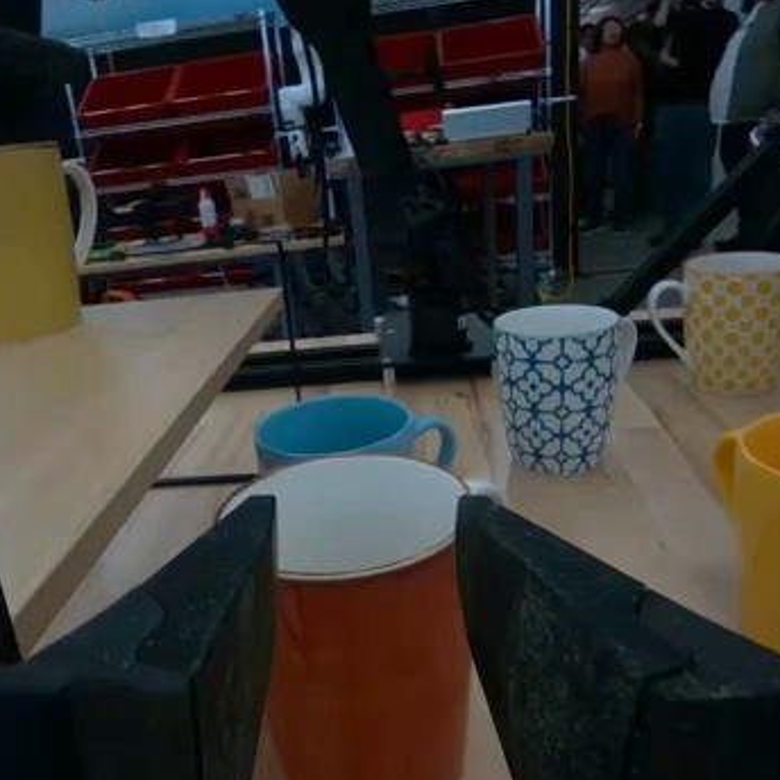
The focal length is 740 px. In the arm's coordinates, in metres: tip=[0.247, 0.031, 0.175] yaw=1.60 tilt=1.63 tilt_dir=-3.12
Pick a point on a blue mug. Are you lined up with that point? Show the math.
Blue mug: pixel (338, 425)
Going straight down, the gripper lands: below the picture
Gap right in the picture ≈ -0.005 m
Gap up in the picture ≈ 0.318 m
Picture right, in the arm's axes = (cos(yaw), sin(yaw)) = (cos(1.60), sin(1.60)) = (-0.029, 1.000)
Picture up, in the arm's axes = (-sin(yaw), cos(yaw)) = (-1.000, -0.029)
Move = gap right * picture right + gap up * picture up = -0.005 * (-0.029, 1.000) + 0.318 * (-1.000, -0.029) = (-0.318, -0.014) m
Goal = tip + move = (0.247, 0.031) + (-0.318, -0.014) = (-0.071, 0.017) m
Length of the move = sqrt((-0.318)^2 + (-0.014)^2) = 0.318 m
Lined up (within 0.02 m)? 0.318 >= 0.02, so no
